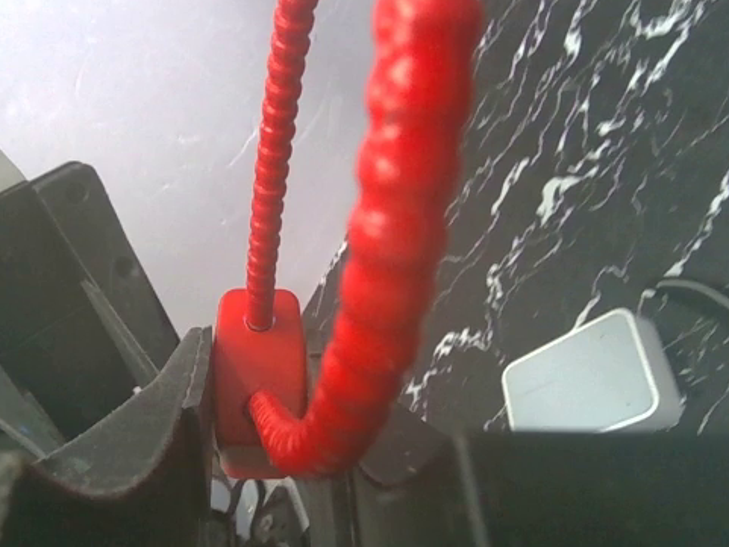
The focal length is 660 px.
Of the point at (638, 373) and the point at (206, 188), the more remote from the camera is the point at (206, 188).
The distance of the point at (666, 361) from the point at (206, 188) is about fifty-two centimetres.
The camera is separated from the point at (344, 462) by eight centimetres.
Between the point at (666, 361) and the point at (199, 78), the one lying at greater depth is the point at (199, 78).
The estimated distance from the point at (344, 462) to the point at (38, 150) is seventy centimetres.
